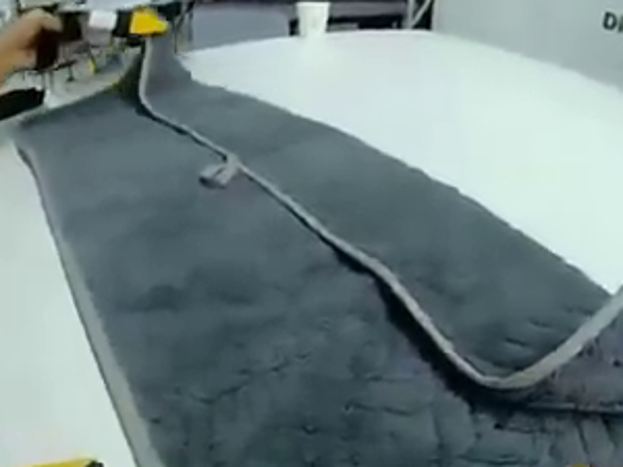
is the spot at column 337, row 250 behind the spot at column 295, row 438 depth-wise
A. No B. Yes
B. Yes
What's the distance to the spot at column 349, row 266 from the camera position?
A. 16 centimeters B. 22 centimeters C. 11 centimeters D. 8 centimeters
B. 22 centimeters
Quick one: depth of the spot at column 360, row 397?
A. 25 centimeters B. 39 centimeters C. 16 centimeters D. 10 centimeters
C. 16 centimeters
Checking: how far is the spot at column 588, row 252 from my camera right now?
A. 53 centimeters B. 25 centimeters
B. 25 centimeters
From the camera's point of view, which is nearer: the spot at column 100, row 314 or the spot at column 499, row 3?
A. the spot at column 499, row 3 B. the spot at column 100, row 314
B. the spot at column 100, row 314
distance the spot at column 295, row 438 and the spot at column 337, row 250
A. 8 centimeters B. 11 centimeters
B. 11 centimeters
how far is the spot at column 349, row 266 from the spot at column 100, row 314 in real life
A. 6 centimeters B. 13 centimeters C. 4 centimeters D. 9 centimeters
B. 13 centimeters
